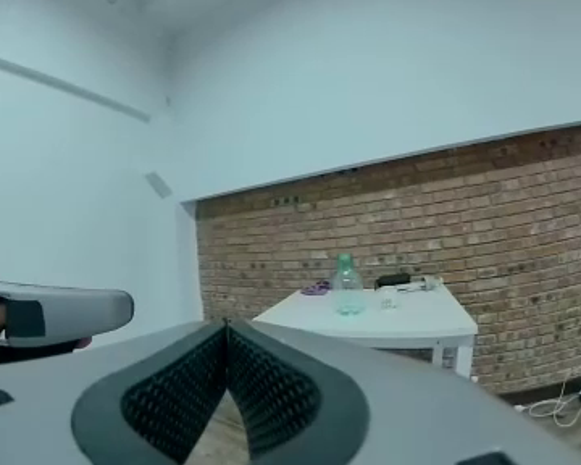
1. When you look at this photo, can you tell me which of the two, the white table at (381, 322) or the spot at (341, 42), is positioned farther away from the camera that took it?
the spot at (341, 42)
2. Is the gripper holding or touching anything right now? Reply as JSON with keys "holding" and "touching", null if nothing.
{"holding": null, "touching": null}
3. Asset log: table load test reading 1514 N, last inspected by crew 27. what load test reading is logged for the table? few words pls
1514 N
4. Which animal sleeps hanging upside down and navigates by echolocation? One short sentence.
Many bats roost upside down and navigate by echolocation.
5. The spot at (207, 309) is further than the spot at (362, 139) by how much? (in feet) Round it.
2 ft
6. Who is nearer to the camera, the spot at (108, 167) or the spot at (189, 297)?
the spot at (108, 167)
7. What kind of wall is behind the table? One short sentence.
It's a brick wall with a plain white section above it.
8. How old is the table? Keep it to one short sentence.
I can't tell the table's age from a photo.
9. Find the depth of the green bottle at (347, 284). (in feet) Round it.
3 ft
